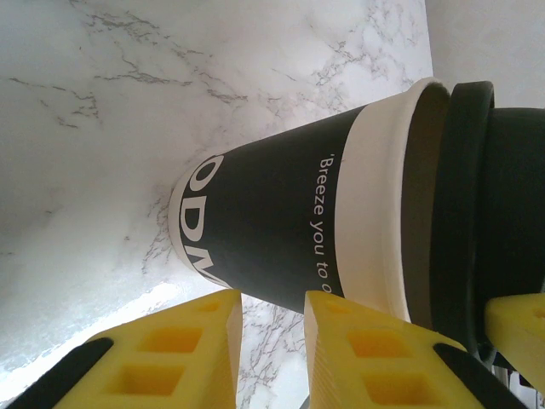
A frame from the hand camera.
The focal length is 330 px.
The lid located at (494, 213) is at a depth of 7 cm.
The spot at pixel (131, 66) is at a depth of 14 cm.
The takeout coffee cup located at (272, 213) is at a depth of 10 cm.
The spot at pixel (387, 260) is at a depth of 8 cm.
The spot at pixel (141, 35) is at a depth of 14 cm.
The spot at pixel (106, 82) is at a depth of 13 cm.
